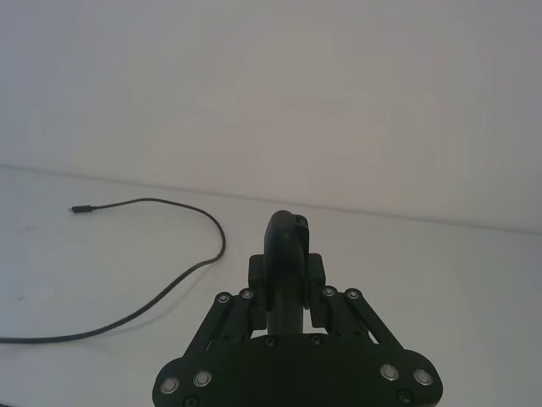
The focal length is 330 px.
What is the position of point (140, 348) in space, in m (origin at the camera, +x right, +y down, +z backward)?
(-0.136, 0.148, -0.338)

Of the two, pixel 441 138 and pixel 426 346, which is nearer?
pixel 426 346

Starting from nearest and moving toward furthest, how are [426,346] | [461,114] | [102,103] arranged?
[426,346]
[461,114]
[102,103]

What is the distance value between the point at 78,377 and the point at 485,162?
627mm

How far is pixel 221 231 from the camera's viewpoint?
526 mm

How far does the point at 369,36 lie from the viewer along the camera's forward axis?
0.497 metres

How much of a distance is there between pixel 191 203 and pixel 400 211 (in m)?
0.388

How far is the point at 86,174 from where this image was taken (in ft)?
2.354

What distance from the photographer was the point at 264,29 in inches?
20.53

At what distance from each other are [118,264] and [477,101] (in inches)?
22.71

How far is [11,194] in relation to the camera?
0.598m

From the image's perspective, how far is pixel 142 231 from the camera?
1.721ft

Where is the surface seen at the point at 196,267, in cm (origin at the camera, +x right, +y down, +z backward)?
(-10.4, 8.7, -45.0)

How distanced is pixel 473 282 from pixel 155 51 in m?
0.614

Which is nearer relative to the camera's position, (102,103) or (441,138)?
(441,138)

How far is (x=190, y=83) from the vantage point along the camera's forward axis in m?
0.586

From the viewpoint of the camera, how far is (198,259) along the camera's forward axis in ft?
1.535

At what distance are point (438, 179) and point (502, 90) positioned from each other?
163 mm

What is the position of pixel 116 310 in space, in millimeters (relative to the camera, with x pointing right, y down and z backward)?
(-181, 125, -383)

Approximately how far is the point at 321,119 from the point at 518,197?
14.11 inches

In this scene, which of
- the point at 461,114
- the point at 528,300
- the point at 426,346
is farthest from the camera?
the point at 461,114

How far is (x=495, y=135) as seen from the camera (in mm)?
520
